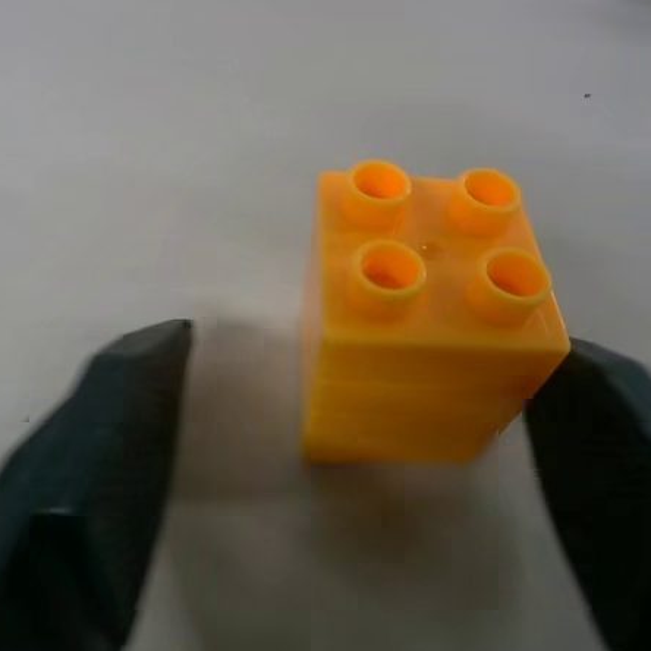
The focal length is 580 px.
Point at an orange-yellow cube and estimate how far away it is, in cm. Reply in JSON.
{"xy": [433, 327], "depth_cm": 7.5}
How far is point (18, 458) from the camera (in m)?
0.064
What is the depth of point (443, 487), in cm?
9.2
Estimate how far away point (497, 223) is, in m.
0.084
